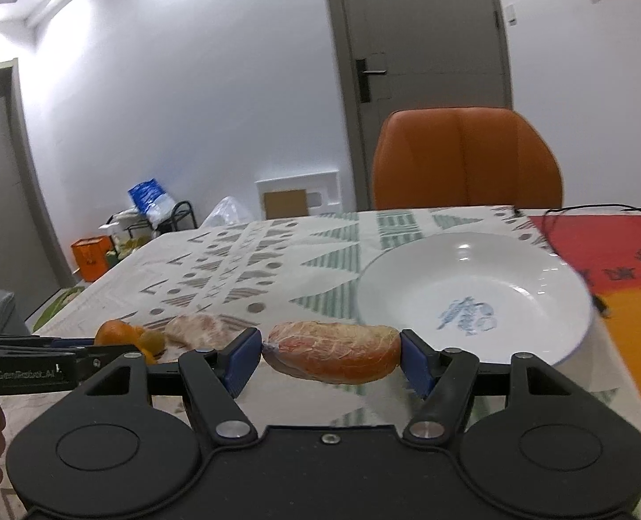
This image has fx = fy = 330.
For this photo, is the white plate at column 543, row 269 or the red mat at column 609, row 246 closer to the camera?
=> The white plate.
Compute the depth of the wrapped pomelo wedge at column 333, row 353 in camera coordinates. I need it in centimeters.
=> Approximately 11.9 cm.
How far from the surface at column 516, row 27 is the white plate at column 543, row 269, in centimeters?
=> Approximately 151.2 cm.
